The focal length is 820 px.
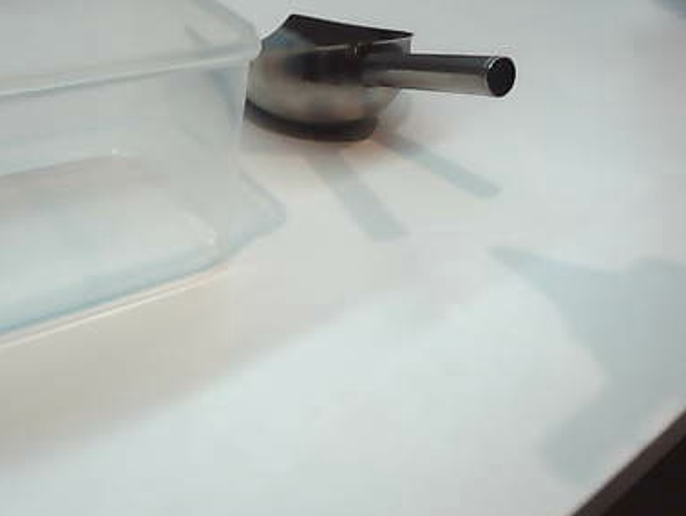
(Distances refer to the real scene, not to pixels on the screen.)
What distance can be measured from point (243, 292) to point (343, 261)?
0.055m

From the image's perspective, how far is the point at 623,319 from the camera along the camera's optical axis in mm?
379

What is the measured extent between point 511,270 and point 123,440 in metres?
0.207

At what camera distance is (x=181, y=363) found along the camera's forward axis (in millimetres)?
314

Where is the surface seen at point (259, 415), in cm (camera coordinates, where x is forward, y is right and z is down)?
(29.7, -3.0, 5.8)

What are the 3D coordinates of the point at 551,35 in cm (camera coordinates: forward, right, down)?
(70.0, 16.9, -18.1)

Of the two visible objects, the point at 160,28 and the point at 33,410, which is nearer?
the point at 33,410

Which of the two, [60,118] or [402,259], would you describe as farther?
[402,259]

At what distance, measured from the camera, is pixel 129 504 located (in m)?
0.256

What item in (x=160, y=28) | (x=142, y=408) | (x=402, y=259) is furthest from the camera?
(x=402, y=259)

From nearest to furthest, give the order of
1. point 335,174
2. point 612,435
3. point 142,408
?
point 142,408 → point 612,435 → point 335,174

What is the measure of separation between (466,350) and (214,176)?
128 mm

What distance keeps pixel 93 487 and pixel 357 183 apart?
242 millimetres

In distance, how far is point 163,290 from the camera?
1.147 feet

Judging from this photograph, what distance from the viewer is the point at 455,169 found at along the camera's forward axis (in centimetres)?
48.2

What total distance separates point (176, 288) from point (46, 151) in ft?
0.293

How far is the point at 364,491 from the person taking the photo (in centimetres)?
27.5

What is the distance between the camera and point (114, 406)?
29.0 centimetres

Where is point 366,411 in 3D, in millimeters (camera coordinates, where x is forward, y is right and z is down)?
(307, 9, 58)

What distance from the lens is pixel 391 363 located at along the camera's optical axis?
332 mm

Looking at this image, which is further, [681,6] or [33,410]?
[681,6]

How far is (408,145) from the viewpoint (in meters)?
0.499

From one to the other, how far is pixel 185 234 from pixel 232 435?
10.0cm
